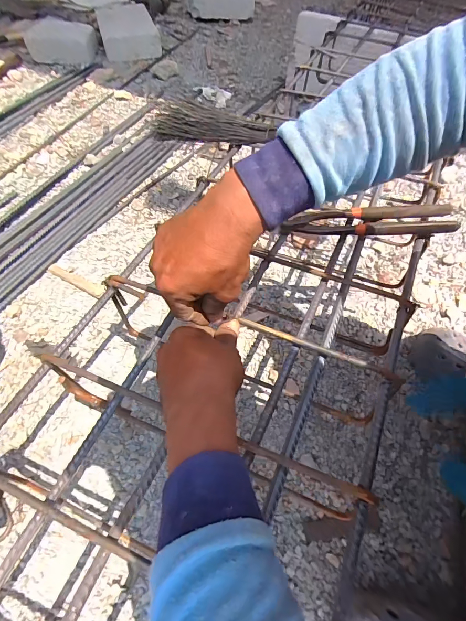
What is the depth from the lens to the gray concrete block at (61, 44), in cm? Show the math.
Edge pixels: (23, 38), (98, 41)
Physical size across the line of sight ~ 26.9 cm
Apparent size = sqrt((98 - 23)**2 + (41 - 38)**2) = 75 px
Focal length ~ 340 px
Depth = focal length * physical size / apparent size = 340 * 26.9 / 75 = 121.9 cm
